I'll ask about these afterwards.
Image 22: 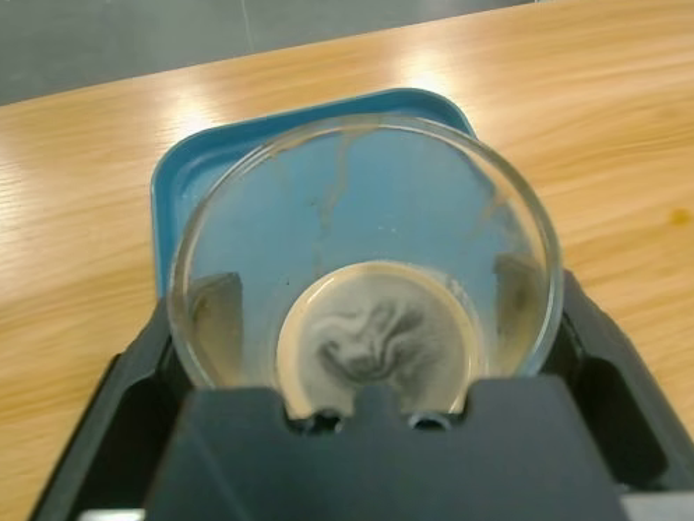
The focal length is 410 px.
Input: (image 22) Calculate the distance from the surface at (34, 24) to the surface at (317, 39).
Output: It comes to 1182 millimetres.
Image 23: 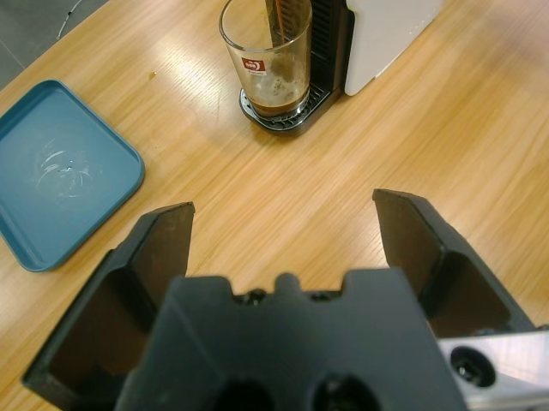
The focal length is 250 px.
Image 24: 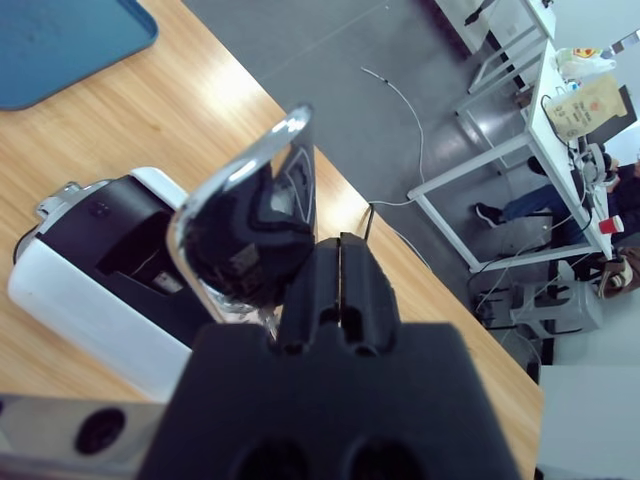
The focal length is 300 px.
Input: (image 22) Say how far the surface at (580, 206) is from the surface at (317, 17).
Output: My estimate is 1699 millimetres.
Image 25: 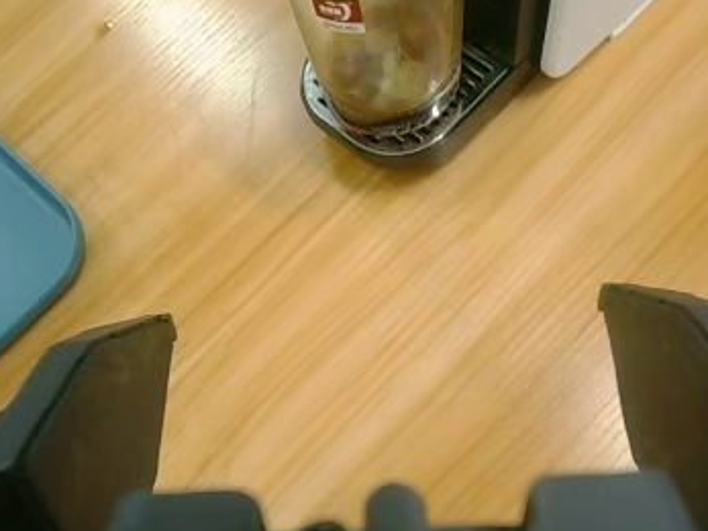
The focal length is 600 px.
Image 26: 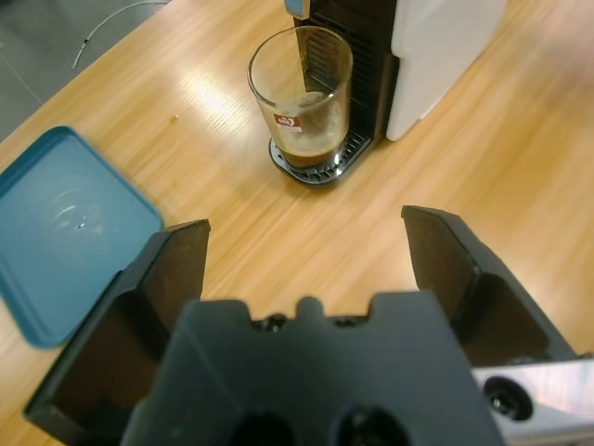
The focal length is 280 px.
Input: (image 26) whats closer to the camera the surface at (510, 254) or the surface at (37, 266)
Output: The surface at (510, 254), by the look of it.
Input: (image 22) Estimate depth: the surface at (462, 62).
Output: That's 272 millimetres.
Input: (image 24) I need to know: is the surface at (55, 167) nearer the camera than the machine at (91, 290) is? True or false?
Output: False
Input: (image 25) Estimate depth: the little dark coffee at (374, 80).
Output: I'd estimate 254 millimetres.
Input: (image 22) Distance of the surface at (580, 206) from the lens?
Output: It's about 210 millimetres away.
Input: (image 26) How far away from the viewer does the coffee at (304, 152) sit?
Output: Depth: 220 millimetres.
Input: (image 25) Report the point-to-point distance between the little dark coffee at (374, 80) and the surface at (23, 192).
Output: Roughly 200 millimetres in a straight line.
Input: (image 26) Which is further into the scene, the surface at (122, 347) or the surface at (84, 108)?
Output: It would be the surface at (84, 108).
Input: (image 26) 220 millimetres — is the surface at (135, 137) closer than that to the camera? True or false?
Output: False
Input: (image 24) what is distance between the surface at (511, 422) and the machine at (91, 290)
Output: They're about 805 millimetres apart.
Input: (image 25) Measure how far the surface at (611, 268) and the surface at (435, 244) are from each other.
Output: Roughly 79 millimetres in a straight line.
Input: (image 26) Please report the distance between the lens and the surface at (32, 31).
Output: About 1803 millimetres from the camera.
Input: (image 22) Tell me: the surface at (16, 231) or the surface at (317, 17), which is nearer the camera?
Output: Should be the surface at (16, 231).
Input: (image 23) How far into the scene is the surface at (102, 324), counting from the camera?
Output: The camera is 67 millimetres from the surface at (102, 324).
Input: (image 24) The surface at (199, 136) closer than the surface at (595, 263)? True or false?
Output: True
